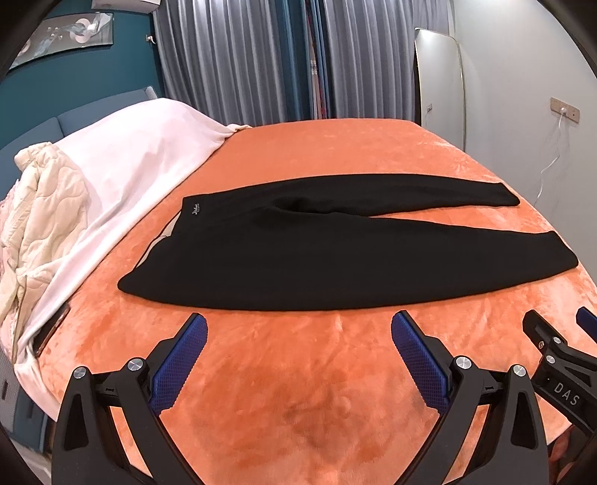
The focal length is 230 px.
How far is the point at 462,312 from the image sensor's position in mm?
240

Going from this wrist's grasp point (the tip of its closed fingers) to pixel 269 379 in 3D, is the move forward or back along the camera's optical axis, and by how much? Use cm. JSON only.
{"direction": "forward", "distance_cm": 9.0}

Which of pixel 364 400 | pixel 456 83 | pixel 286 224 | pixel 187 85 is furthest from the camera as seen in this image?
pixel 187 85

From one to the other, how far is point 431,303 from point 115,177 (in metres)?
0.865

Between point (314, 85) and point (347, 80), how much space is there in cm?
29.3

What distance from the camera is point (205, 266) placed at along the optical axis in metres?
0.353

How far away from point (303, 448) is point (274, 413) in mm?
48

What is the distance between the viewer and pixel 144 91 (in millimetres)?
1327

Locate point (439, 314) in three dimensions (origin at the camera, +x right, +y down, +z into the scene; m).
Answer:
(0.174, 0.081, 0.247)

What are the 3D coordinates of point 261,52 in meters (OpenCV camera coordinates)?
(-0.341, -1.711, 1.457)

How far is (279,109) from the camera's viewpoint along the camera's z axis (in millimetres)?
1797

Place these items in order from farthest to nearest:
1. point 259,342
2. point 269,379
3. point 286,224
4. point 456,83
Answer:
point 456,83
point 286,224
point 259,342
point 269,379

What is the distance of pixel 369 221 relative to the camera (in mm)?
393

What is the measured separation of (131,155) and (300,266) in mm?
745

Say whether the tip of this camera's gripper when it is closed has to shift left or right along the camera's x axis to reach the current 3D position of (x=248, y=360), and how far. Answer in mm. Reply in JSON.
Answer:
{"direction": "left", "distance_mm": 59}

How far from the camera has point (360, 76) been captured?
1.523 meters

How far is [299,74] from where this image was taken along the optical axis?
1.571m

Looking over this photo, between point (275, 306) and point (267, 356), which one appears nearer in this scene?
point (267, 356)

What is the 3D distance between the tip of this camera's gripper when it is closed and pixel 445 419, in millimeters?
98

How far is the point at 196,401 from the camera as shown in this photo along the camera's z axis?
0.648 feet

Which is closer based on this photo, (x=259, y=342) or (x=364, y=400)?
(x=364, y=400)

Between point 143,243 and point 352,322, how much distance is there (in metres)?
0.498

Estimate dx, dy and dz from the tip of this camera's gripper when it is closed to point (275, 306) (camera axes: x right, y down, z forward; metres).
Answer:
(-0.031, 0.039, 0.162)

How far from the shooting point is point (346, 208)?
16.89 inches

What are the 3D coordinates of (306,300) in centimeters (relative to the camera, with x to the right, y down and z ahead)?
(0.7, 6.5, 29.2)

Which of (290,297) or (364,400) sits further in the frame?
(290,297)

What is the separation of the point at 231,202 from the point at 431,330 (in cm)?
47.2
